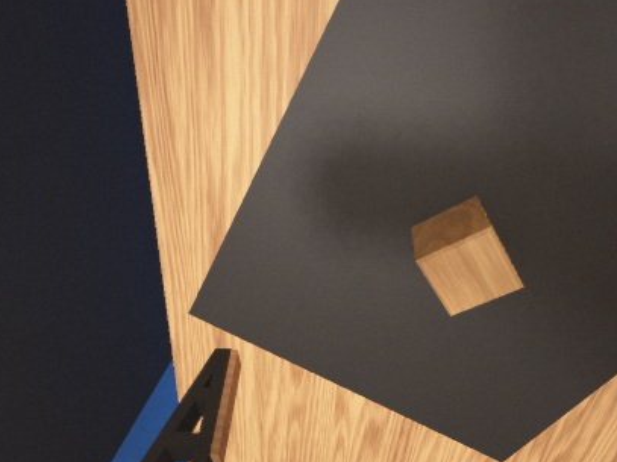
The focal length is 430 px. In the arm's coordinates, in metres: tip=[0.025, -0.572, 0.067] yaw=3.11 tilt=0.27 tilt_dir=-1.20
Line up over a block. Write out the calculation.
Block: at (464, 258)
Going straight down, the gripper lands at: (414, 204)
Offset right in the image ≈ 0.020 m
Offset up in the image ≈ -0.008 m
Image right, in the arm's axes = (cos(yaw), sin(yaw)) = (cos(3.11), sin(3.11)) = (-1.000, 0.032)
Image up, in the arm's axes = (-sin(yaw), cos(yaw)) = (-0.032, -1.000)
Move = offset right × image right + offset up × image up = 0.020 × (-1.000, 0.032) + (-0.008) × (-0.032, -1.000) = (-0.020, 0.009) m
Target = tip + move = (0.025, -0.572) + (-0.020, 0.009) = (0.005, -0.563) m
Distance to move = √((-0.020)² + 0.009²) = 0.022 m
Lined up to begin with (within 0.02 m)? 0.022 ≥ 0.02, so no
